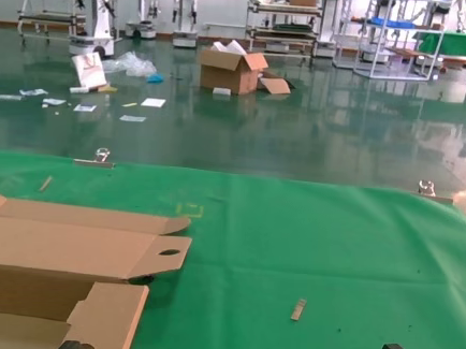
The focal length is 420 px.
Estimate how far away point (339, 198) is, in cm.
69.5
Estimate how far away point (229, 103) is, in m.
3.861
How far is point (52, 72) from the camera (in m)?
4.375
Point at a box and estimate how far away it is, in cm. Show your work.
Location: (231, 71)
Edge pixels: (201, 69), (257, 74)
Apparent span = sqrt((257 - 201)^2 + (74 - 69)^2) = 56 px
Real span ≈ 56.9 cm
Depth = focal length * real span / apparent span = 420 * 56.9 / 56 = 426.8 cm
